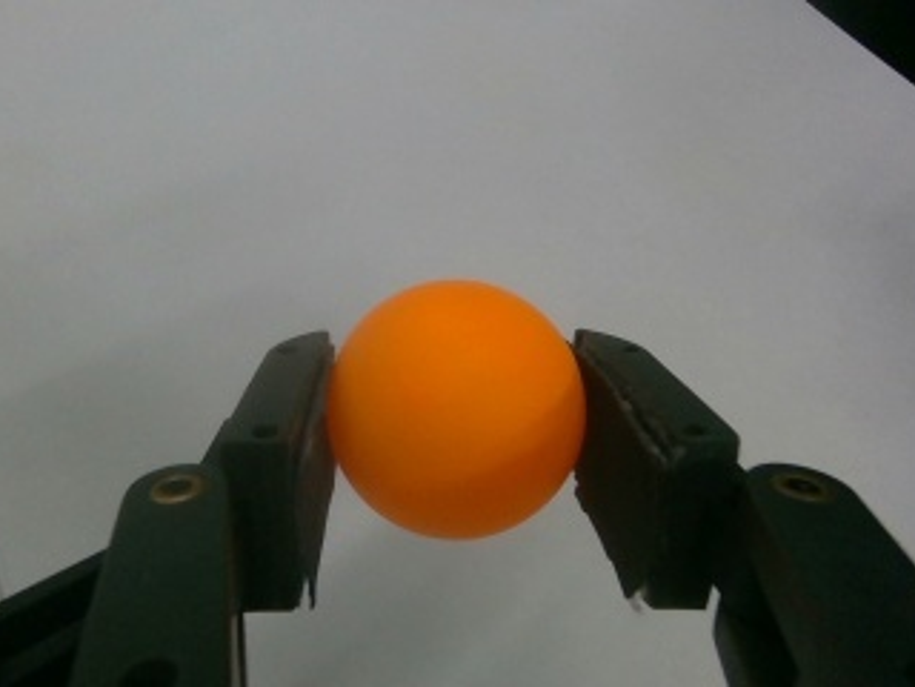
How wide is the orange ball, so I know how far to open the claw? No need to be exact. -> 4 centimeters
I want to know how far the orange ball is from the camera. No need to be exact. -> 7 centimeters
